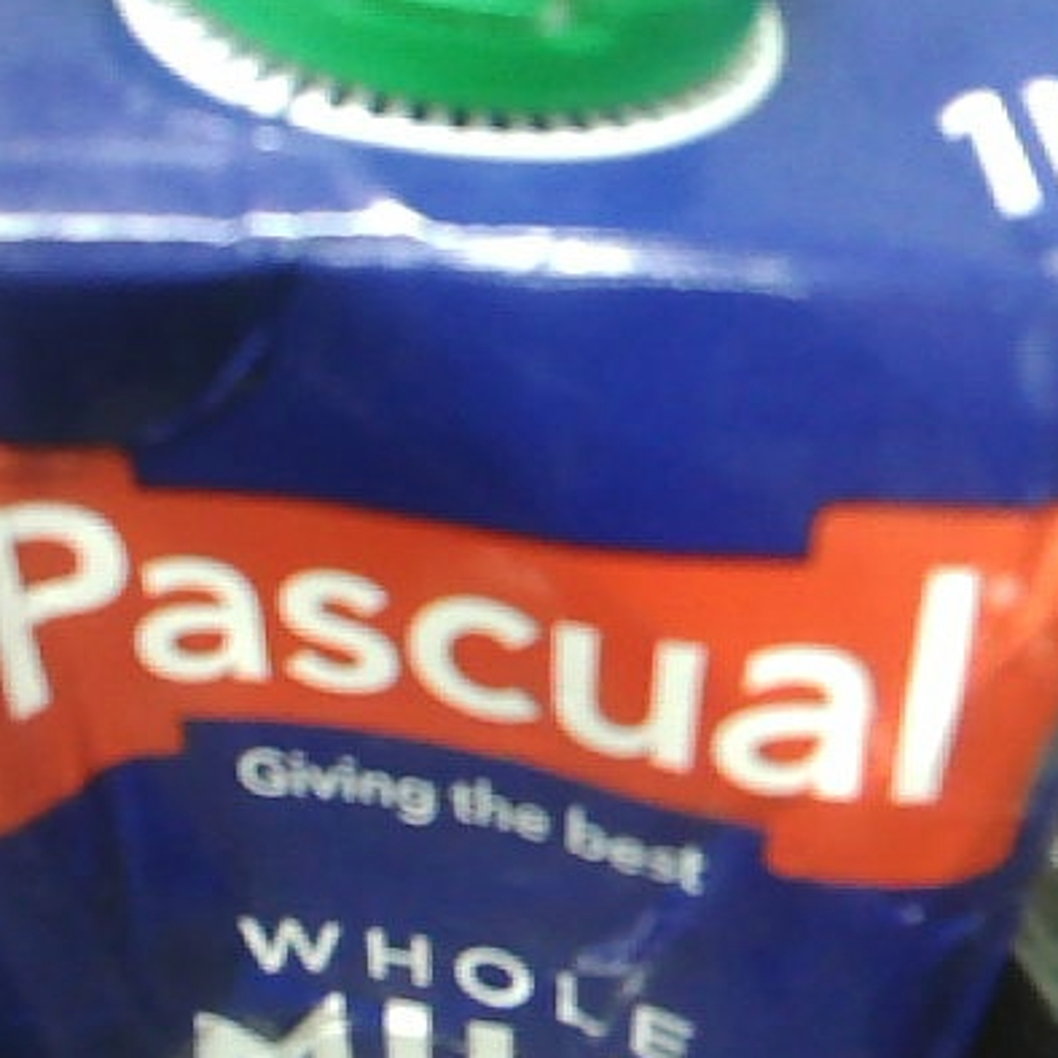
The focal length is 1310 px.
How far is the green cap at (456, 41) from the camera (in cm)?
5.3
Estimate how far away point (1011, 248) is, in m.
0.05
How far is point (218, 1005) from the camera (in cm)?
7.7
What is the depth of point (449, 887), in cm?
6.7
